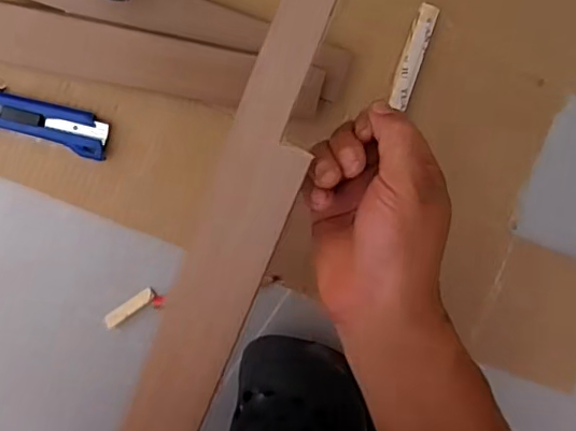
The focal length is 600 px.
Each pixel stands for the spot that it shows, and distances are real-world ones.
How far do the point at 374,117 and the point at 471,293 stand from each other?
0.313 m

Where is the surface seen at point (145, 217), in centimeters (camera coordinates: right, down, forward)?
(-12.8, 0.0, 53.9)

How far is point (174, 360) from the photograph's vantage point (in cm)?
36.7

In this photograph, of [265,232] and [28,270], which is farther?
[28,270]

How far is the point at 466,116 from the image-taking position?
569mm

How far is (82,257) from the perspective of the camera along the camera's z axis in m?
0.558

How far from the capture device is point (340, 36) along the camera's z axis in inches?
21.37

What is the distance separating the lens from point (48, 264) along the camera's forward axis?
0.560 metres

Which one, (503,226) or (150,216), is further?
(503,226)

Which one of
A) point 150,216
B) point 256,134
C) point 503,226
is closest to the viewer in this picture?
point 256,134

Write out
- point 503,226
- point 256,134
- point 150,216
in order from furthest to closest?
1. point 503,226
2. point 150,216
3. point 256,134

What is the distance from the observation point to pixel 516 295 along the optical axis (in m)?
0.610

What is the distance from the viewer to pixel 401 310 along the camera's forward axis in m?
0.331

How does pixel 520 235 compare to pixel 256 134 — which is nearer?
pixel 256 134

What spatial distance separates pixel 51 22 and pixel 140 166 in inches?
5.71

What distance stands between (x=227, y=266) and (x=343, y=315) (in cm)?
7.1

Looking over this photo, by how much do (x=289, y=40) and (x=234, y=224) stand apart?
4.20 inches

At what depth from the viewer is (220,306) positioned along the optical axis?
353 mm

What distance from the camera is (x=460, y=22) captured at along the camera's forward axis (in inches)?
21.65

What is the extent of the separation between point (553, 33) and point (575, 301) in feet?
0.859

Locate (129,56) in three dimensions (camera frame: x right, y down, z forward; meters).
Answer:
(-0.138, -0.139, 0.509)

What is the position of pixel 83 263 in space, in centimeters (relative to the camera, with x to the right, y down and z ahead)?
(-18.9, 4.3, 56.0)

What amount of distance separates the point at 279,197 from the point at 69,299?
321 mm
